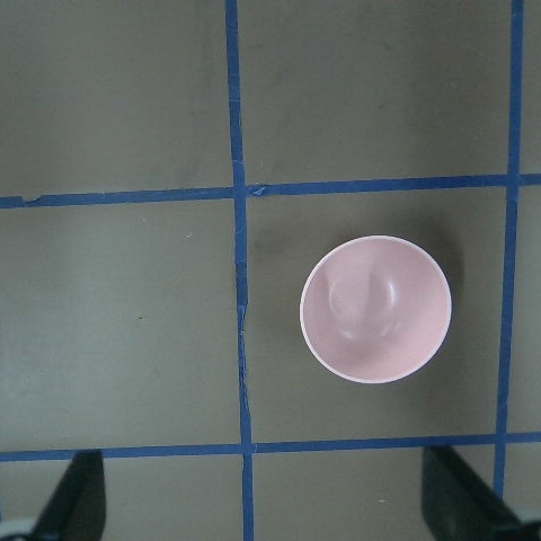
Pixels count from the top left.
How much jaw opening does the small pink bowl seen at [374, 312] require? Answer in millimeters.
I'd estimate 116 millimeters.
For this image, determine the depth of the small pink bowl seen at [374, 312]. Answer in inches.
I'd estimate 18.1 inches.
